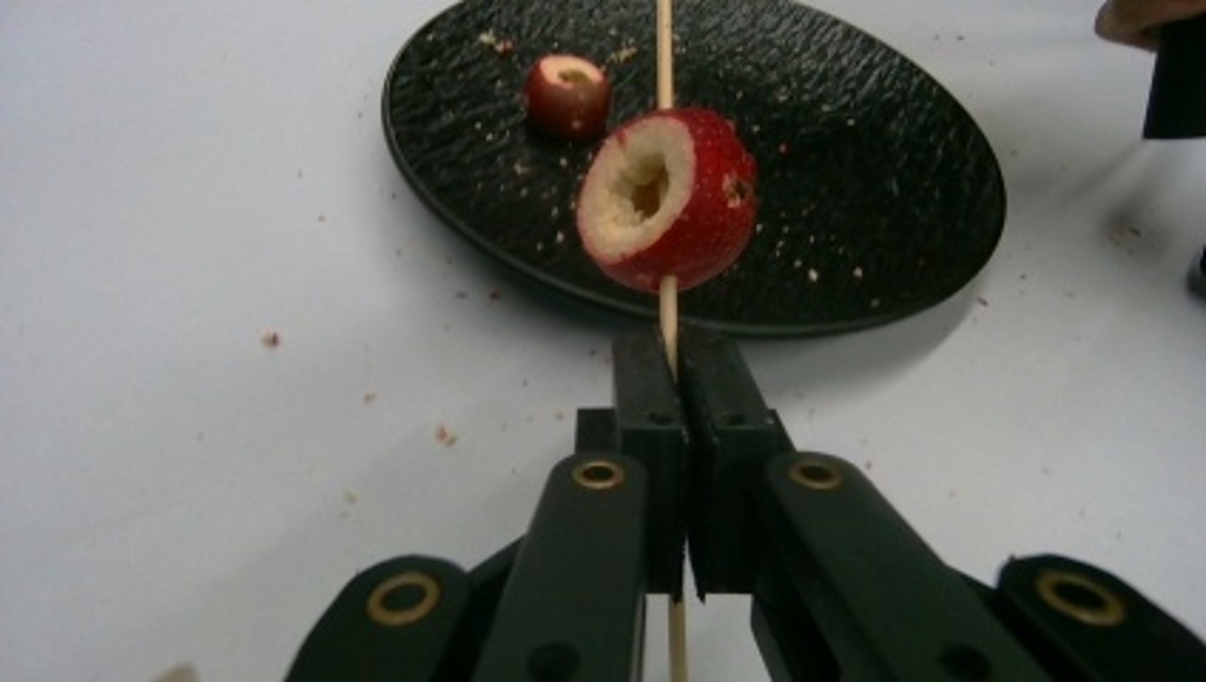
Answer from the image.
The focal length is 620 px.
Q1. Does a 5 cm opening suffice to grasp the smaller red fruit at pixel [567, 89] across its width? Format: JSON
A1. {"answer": true}

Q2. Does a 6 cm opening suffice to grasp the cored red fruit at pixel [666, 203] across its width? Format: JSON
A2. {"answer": true}

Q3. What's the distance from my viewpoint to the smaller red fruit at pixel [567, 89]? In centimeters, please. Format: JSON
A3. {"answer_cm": 20.0}

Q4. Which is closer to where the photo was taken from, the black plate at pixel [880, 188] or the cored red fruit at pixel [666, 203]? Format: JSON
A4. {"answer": "cored red fruit"}

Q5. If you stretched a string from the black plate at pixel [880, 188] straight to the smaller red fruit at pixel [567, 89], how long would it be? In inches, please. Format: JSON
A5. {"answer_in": 4.4}

